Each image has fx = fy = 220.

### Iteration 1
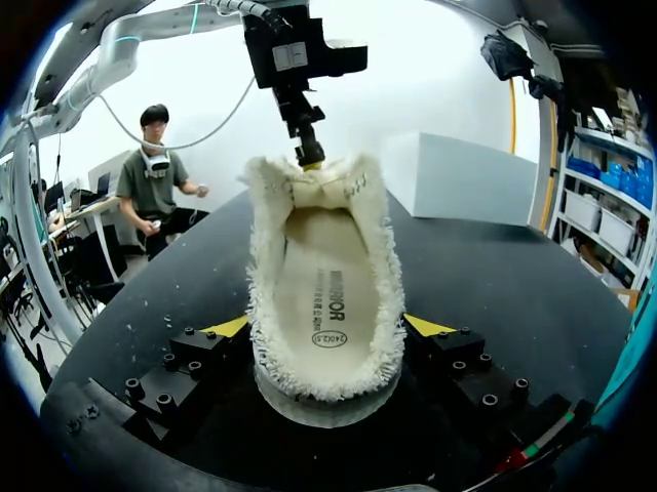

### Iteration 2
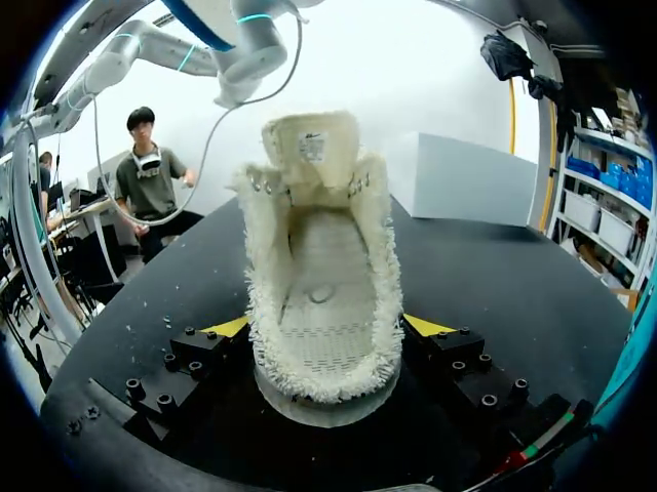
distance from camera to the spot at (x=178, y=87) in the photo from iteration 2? ~105.8 cm
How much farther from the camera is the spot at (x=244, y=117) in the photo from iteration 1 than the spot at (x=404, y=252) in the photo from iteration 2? 107.5 cm
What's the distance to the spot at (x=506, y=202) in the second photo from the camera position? ~31.0 cm
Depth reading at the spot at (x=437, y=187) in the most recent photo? ~31.7 cm
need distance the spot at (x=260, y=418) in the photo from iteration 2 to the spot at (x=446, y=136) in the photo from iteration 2 ~182.8 cm
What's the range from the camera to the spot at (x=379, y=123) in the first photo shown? ~135.2 cm
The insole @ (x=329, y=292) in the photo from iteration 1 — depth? ~13.2 cm
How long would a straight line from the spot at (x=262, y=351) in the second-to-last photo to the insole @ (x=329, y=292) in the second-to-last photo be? ~6.6 cm
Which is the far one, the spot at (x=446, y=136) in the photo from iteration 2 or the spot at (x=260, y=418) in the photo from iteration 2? the spot at (x=446, y=136) in the photo from iteration 2
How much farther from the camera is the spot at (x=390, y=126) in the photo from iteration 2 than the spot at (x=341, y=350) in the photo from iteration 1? 126.6 cm
